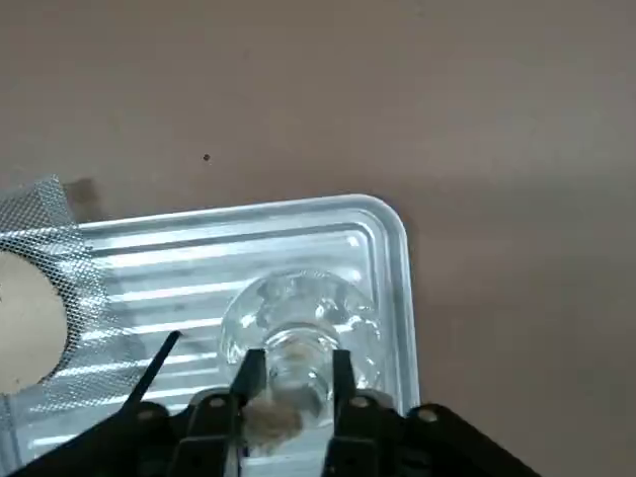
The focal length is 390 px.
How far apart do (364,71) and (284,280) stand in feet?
0.399

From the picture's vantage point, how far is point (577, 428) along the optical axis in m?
0.240

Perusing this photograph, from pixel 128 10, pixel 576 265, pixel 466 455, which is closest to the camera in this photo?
pixel 466 455

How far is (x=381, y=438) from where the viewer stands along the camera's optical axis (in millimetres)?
92

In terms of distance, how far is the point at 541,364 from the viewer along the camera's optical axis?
23.5 cm

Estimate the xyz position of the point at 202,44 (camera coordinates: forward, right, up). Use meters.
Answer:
(0.211, -0.062, 0.104)

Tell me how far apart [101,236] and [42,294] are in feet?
0.146

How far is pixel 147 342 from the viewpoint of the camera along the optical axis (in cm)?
22.4

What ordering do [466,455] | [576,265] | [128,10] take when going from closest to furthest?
[466,455], [128,10], [576,265]

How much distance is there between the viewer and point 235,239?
0.721 ft

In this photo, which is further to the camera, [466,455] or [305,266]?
[305,266]

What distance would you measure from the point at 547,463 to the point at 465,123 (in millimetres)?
216

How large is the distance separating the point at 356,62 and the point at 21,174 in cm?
19.4

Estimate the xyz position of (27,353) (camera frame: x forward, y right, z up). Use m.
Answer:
(0.215, -0.161, -0.064)

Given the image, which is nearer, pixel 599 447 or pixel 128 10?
pixel 128 10

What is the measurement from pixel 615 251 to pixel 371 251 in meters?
0.146

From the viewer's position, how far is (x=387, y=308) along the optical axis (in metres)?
0.224

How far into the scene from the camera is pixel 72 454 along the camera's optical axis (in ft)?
0.286

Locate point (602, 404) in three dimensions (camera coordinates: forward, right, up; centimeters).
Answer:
(23.9, 17.6, -10.3)

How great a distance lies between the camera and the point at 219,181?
0.219 meters

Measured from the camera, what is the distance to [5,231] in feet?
0.689

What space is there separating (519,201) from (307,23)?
0.505 feet

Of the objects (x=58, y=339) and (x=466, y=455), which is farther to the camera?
(x=58, y=339)
